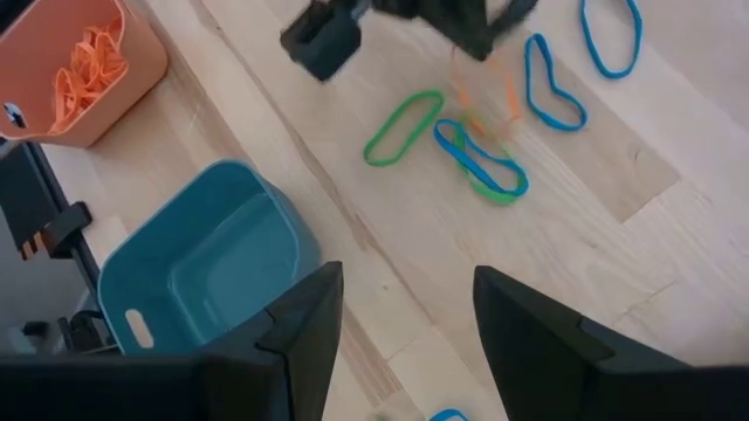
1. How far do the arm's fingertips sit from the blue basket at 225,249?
253 millimetres.
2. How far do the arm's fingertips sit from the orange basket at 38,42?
449 millimetres.
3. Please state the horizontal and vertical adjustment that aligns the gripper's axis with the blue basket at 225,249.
Left 138 millimetres, down 86 millimetres.
